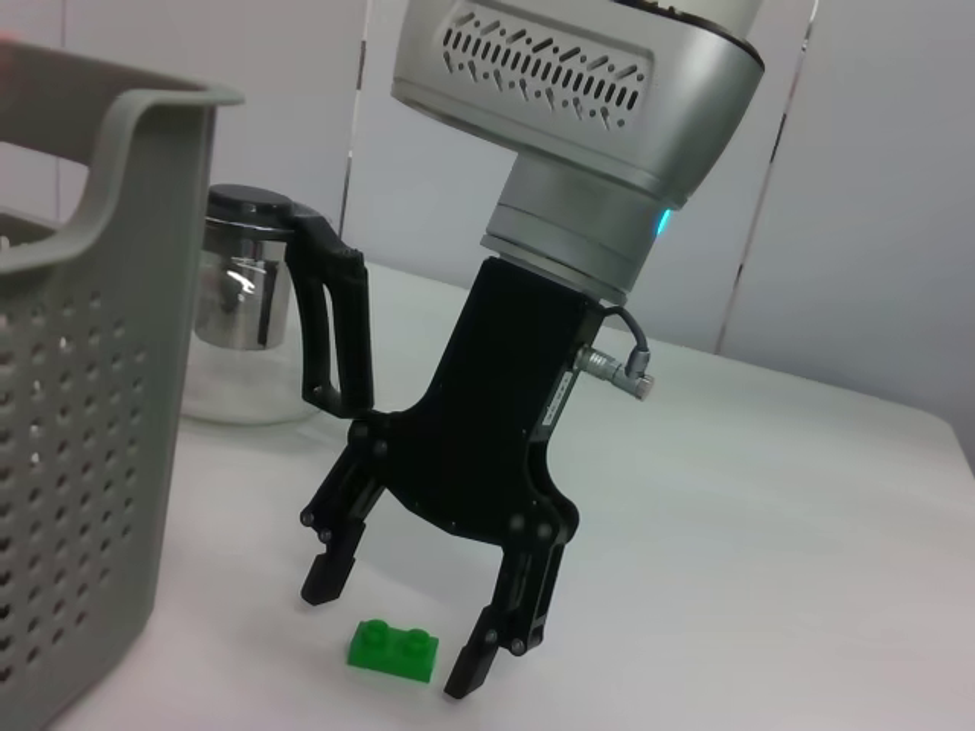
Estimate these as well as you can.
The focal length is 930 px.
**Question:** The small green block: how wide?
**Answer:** 1.7 centimeters.

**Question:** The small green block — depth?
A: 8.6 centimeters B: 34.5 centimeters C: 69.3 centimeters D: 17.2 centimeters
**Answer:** B

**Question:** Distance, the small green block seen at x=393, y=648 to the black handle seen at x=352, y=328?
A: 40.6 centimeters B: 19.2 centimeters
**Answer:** B

